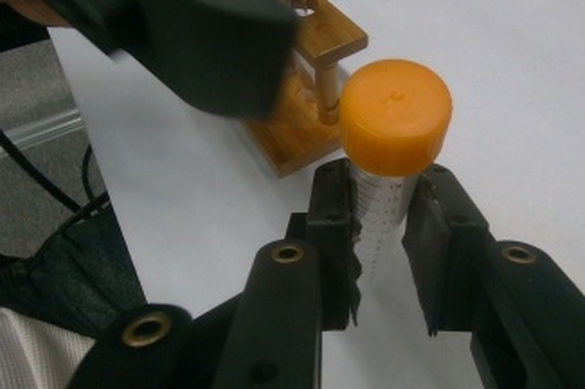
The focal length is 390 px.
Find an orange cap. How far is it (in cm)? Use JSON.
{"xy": [396, 107], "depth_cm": 5.7}
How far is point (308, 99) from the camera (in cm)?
28.2
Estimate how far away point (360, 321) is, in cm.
20.9
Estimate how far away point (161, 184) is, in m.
0.259
